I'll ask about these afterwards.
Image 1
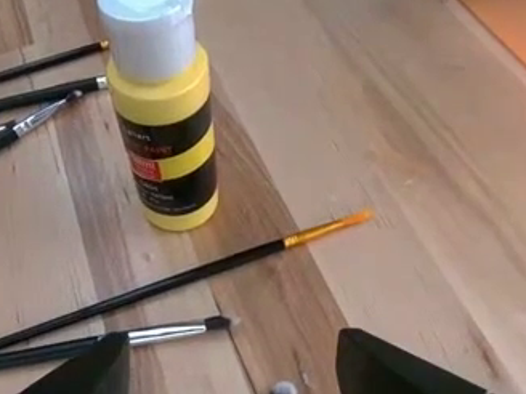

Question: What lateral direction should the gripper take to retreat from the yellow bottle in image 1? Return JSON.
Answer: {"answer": "right"}

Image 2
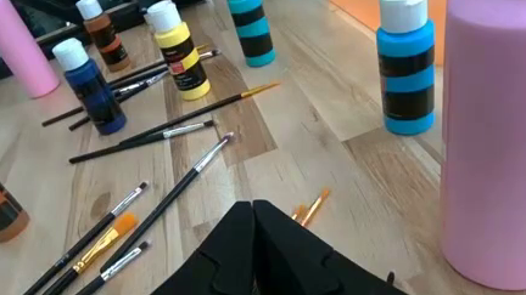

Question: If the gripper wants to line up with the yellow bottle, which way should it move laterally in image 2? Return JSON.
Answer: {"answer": "left"}

